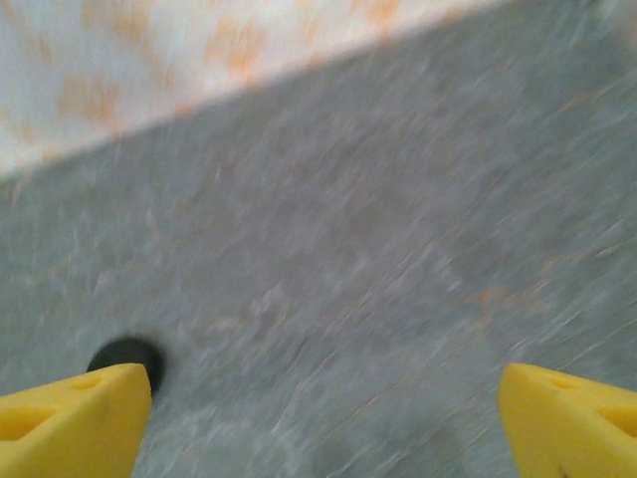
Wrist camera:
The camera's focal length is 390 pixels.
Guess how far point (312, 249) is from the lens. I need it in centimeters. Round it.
28

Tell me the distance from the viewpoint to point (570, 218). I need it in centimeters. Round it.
26

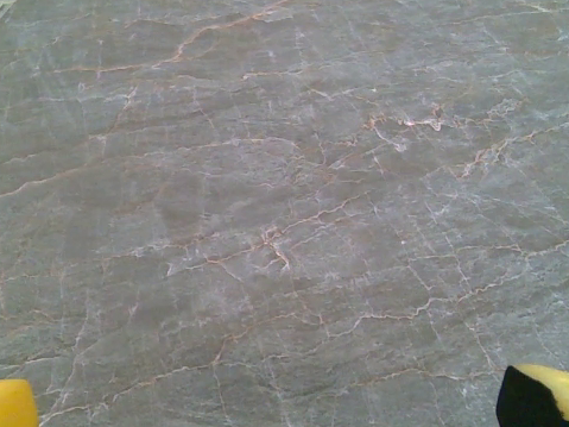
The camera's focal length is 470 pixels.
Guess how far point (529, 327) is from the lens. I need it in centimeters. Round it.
17

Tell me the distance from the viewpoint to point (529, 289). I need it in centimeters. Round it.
18

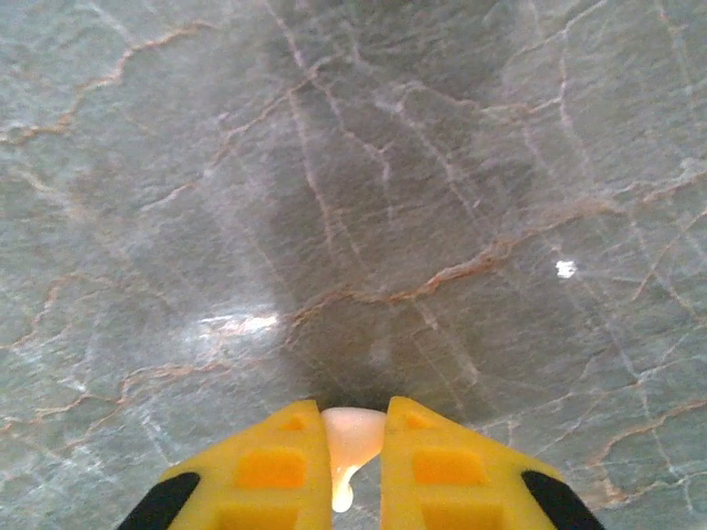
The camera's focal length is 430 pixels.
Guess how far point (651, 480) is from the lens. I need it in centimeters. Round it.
10

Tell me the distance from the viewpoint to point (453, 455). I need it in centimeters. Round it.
7

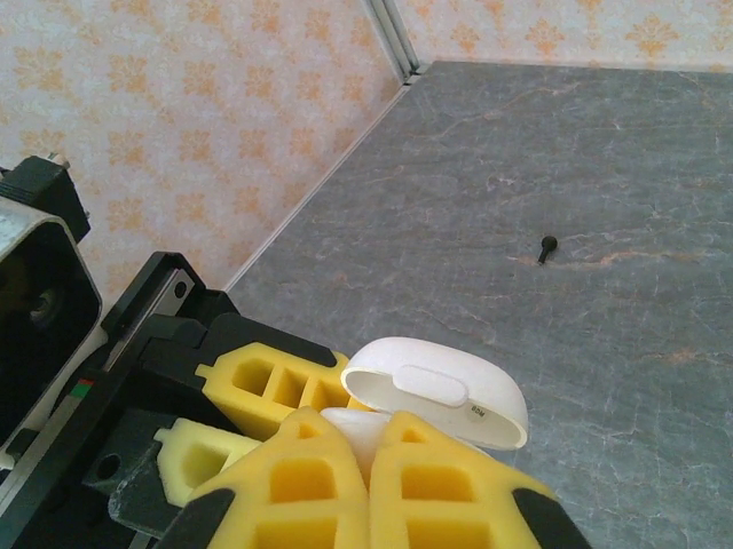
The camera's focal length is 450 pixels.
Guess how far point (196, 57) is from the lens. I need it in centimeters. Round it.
63

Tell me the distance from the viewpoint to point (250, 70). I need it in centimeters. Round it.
68

